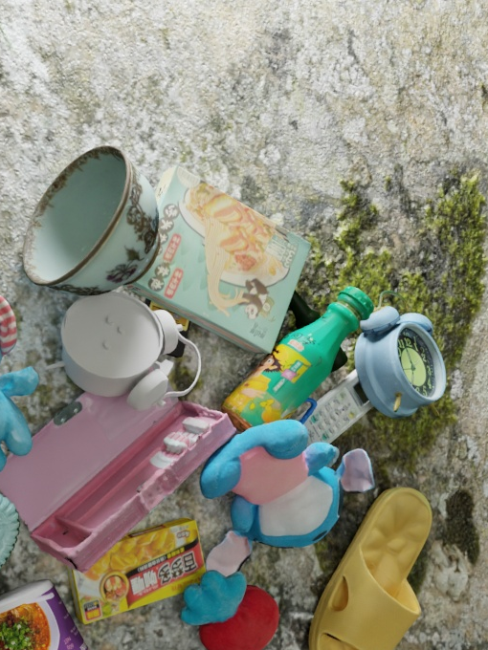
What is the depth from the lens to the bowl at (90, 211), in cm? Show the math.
Edge pixels: (95, 147), (94, 295)
Physical size across the line of sight ≈ 15.2 cm
Size in pixels = √((95 − 94)² + (295 − 147)²) = 148 px
Focal length ≈ 880 px
Distance from the camera = focal length × physical size ÷ size in pixels = 880 × 15.2 ÷ 148 = 90.4 cm
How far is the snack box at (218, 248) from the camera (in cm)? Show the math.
Edge pixels: (155, 191), (303, 267)
Physical size across the line of sight ≈ 18.8 cm
Size in pixels = √((303 − 155)² + (267 − 191)²) = 166 px
Distance from the camera = focal length × physical size ÷ size in pixels = 880 × 18.8 ÷ 166 = 99.7 cm
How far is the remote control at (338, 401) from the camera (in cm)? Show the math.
Edge pixels: (308, 434), (362, 390)
Physical size across the line of sight ≈ 8.5 cm
Size in pixels = √((362 − 308)² + (434 − 390)²) = 70 px
Distance from the camera = focal length × physical size ÷ size in pixels = 880 × 8.5 ÷ 70 = 106.9 cm
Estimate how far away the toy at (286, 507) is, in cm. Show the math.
Edge pixels: (199, 482), (374, 482)
Physical size across the line of sight ≈ 19.3 cm
Size in pixels = 374 − 199 = 175 px
Distance from the camera = focal length × physical size ÷ size in pixels = 880 × 19.3 ÷ 175 = 97.1 cm
